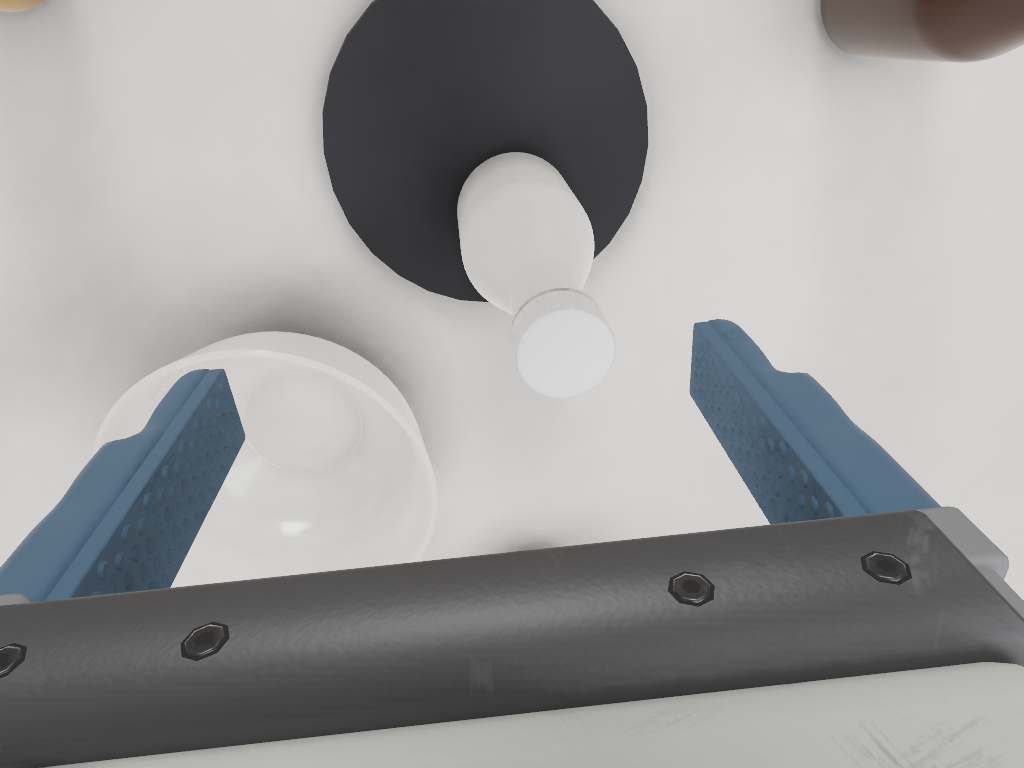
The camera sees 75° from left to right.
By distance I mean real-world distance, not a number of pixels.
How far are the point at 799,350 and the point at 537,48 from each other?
0.255 meters

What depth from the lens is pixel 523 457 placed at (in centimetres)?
46.8

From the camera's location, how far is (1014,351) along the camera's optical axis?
1.496ft

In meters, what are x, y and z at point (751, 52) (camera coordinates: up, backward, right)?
(0.178, -0.360, 0.128)

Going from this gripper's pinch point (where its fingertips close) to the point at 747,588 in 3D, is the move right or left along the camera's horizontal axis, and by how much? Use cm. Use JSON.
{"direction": "right", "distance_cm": 3.6}

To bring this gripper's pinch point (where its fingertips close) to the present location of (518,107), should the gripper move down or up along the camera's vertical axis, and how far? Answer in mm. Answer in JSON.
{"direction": "up", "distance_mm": 140}

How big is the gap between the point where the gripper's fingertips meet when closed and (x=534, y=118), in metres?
0.228

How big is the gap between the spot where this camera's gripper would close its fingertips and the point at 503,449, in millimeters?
304

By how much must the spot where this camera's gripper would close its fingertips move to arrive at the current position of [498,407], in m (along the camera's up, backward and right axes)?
(-0.016, -0.285, 0.002)

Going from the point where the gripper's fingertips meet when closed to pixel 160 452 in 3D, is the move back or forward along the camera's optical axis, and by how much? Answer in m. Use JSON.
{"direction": "back", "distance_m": 0.037}

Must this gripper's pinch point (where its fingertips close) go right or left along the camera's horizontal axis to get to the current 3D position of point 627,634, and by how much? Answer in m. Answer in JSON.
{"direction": "right", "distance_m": 0.023}

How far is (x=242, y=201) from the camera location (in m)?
0.377

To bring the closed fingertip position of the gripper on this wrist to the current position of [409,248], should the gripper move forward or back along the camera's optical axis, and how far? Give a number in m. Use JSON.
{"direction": "forward", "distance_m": 0.210}

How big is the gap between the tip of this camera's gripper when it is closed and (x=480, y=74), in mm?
230

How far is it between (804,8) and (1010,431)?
0.339 metres

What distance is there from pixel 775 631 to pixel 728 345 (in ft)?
0.300

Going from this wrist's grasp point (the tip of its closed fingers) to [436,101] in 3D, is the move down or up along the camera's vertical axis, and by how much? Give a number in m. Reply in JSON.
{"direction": "up", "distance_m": 0.142}

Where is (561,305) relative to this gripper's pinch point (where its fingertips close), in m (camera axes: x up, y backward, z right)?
(0.025, -0.054, 0.027)

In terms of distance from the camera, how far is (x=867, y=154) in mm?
389

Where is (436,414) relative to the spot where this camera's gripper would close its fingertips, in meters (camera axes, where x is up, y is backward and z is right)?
(-0.021, -0.284, -0.039)
